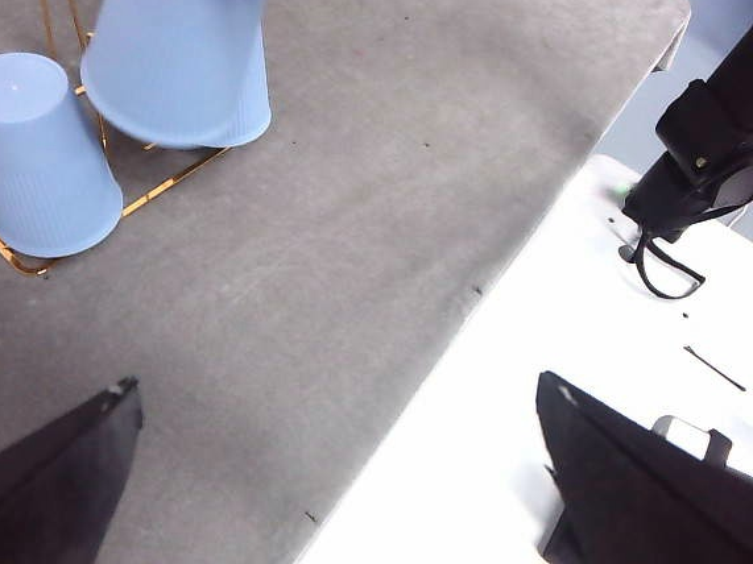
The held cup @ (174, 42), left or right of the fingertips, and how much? 9.6cm to the left
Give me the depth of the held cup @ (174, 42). Approx. 34.3cm
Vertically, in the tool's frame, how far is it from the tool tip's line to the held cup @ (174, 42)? 6.1cm up
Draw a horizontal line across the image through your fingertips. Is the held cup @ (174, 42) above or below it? Above
